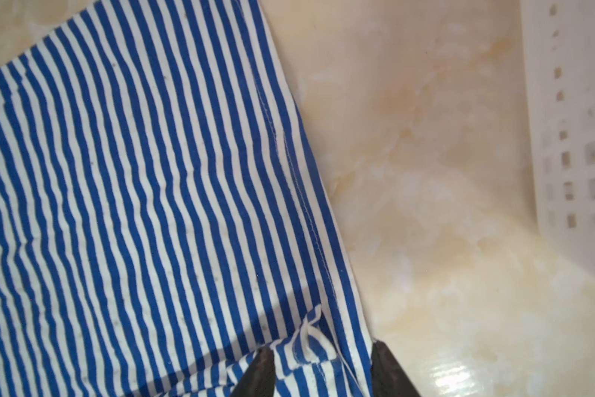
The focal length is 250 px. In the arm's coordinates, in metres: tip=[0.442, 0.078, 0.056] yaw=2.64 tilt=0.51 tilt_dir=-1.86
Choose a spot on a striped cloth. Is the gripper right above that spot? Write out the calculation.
Striped cloth: pixel (158, 251)
Where the gripper would land: (328, 317)
Gap right in the image ≈ -0.097 m
Gap up in the image ≈ 0.033 m
Image right, in the arm's axes = (cos(yaw), sin(yaw)) = (cos(2.64), sin(2.64)) = (-0.877, 0.481)
Image up, in the arm's axes = (-sin(yaw), cos(yaw)) = (-0.481, -0.877)
Move = gap right · image right + gap up · image up = -0.097 · (-0.877, 0.481) + 0.033 · (-0.481, -0.877) = (0.069, -0.076) m
Target = tip + move = (0.442, 0.078) + (0.069, -0.076) = (0.511, 0.002) m
Distance to move = √(0.069² + (-0.076)²) = 0.103 m
Lined up (within 0.02 m)? 0.103 ≥ 0.02, so no
